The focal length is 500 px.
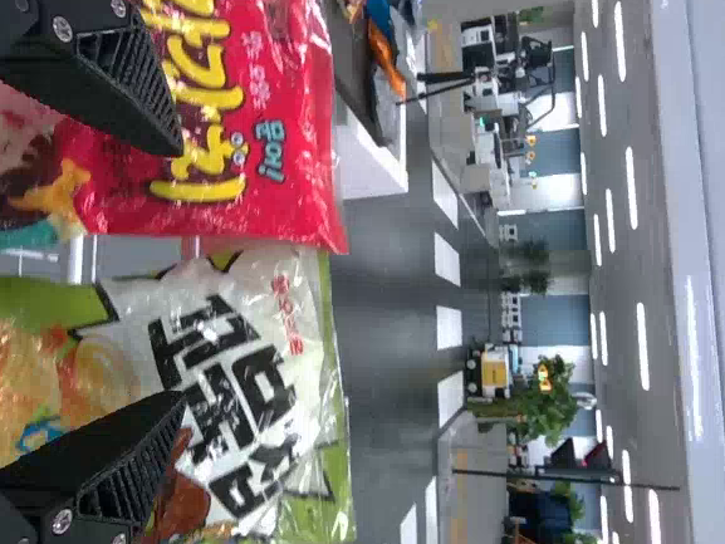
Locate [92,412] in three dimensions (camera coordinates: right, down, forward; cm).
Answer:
(-11.7, 6.1, 21.7)

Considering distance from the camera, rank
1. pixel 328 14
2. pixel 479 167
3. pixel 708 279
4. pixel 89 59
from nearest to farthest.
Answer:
pixel 89 59 → pixel 708 279 → pixel 328 14 → pixel 479 167

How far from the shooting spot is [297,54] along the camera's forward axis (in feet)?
0.913

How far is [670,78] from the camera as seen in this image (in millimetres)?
209

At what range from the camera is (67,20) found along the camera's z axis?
0.102 meters

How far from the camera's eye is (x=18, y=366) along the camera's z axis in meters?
0.214

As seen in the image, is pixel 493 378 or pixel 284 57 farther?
pixel 493 378

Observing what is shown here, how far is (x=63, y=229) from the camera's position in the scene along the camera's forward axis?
0.741ft

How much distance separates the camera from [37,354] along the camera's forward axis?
0.219 m

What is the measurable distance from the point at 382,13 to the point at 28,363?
1.467 metres

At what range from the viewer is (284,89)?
268 millimetres

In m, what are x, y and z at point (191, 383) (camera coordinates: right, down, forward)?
(-0.078, 0.051, 0.227)

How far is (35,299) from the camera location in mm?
230

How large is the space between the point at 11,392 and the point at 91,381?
1.13 inches

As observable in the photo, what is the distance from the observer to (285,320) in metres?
0.251

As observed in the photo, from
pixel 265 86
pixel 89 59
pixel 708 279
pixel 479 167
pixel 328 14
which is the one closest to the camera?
pixel 89 59

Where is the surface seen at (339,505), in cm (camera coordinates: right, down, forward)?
(-1.2, 12.6, 26.6)

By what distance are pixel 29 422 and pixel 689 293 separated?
0.908 feet

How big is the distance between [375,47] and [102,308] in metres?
1.378

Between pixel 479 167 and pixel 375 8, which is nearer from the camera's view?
pixel 375 8

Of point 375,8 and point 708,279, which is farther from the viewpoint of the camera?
point 375,8

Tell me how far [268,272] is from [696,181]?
201 millimetres

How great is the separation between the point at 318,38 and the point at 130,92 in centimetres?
19.2
